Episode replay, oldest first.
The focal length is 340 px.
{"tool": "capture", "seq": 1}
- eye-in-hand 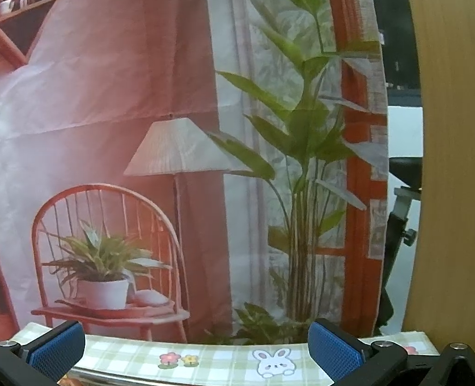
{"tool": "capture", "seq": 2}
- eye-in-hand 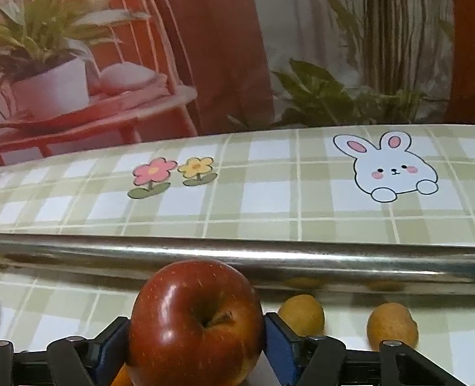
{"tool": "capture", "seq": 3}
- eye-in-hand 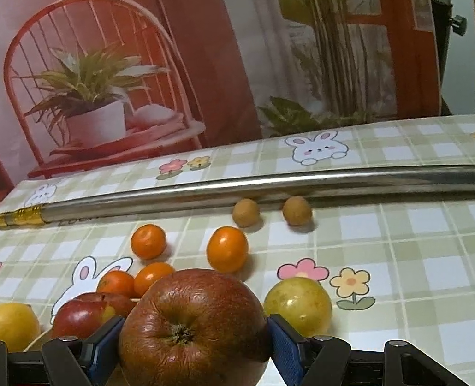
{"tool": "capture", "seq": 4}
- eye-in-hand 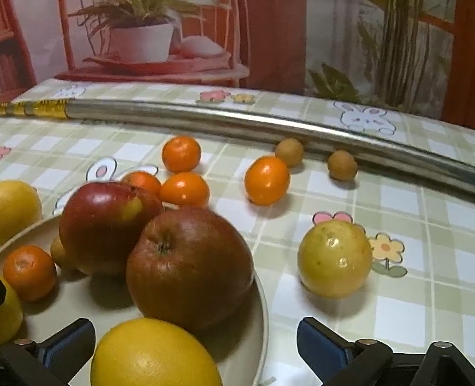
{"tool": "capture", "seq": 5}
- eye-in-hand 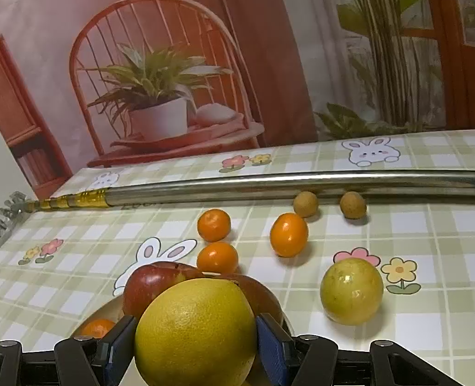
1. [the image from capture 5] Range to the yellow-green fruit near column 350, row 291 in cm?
22
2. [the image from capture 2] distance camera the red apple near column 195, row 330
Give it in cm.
11
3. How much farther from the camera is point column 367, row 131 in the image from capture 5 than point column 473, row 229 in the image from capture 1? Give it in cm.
19
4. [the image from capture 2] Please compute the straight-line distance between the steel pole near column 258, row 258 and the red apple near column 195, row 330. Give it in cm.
8
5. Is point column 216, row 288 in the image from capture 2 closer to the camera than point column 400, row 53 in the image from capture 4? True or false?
true
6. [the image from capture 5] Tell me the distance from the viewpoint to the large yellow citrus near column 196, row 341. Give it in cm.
11
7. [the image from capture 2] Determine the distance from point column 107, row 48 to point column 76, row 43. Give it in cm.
5
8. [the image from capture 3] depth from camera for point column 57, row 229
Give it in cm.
43
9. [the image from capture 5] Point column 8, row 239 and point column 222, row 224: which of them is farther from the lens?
point column 8, row 239
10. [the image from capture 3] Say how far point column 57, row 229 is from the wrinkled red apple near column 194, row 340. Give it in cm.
41
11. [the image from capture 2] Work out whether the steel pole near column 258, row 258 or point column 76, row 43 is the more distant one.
point column 76, row 43
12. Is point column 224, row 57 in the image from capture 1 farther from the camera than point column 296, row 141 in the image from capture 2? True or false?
true
